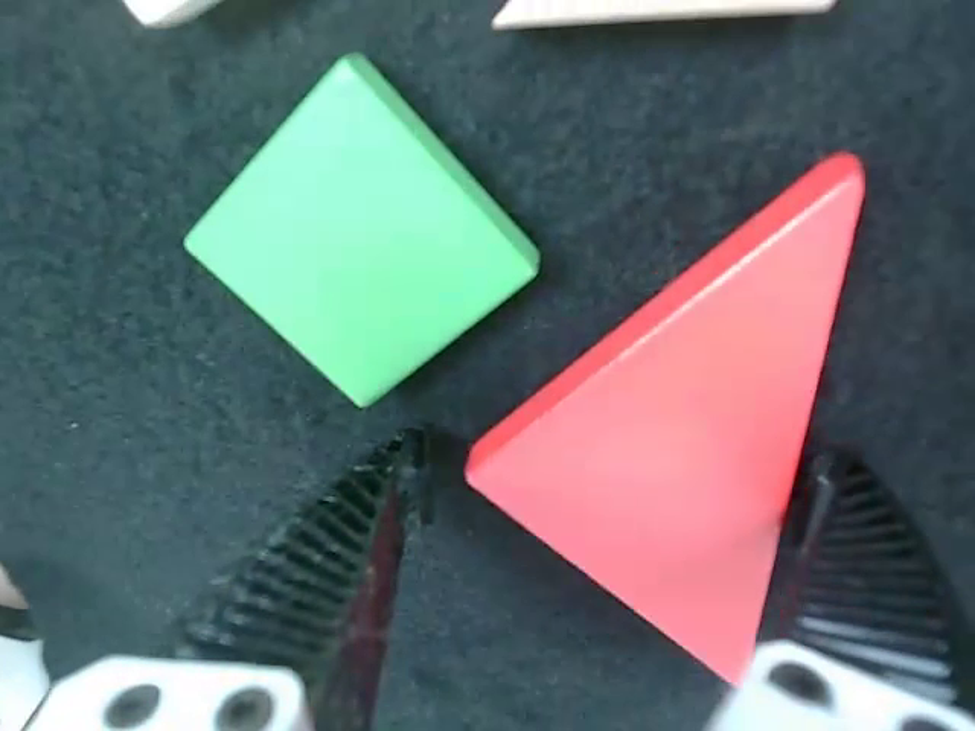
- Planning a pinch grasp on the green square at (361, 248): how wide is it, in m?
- About 0.036 m.
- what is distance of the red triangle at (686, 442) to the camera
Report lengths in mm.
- Looks like 107 mm.
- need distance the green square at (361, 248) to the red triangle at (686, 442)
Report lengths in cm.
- Best guess: 5.7 cm.
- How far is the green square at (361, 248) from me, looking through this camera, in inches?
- The camera is 3.7 in from the green square at (361, 248).
